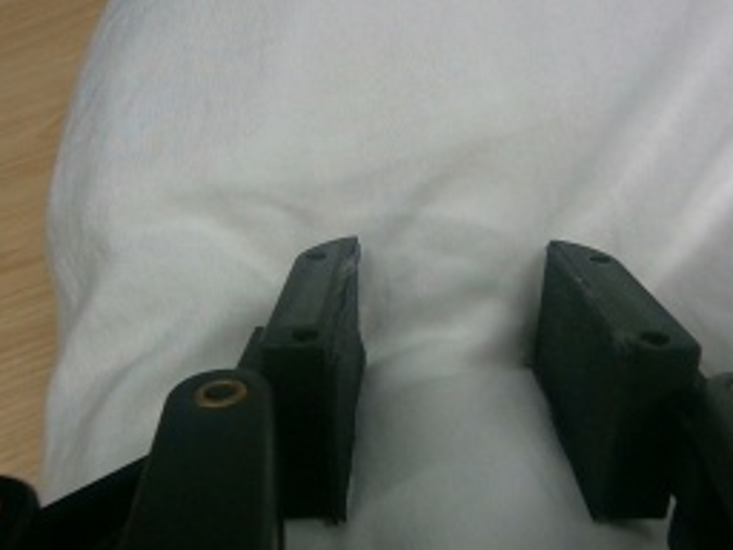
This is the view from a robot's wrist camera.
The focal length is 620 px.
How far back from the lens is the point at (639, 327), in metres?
0.07 metres
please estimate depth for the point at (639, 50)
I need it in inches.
5 inches
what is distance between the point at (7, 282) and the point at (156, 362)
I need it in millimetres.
101 millimetres
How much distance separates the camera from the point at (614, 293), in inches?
3 inches
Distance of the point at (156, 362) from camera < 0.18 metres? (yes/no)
yes
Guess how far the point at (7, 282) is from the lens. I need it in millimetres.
182 millimetres
